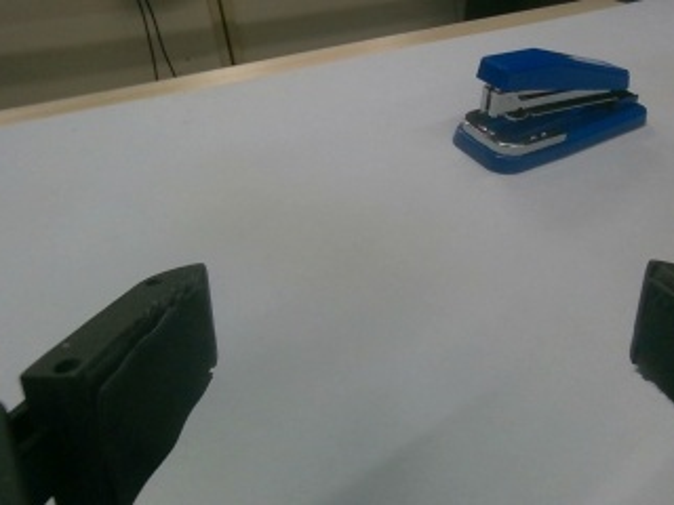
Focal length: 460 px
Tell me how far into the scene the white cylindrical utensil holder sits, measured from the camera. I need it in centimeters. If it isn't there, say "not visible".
not visible
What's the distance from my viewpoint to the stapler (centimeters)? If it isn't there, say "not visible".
27.2 cm
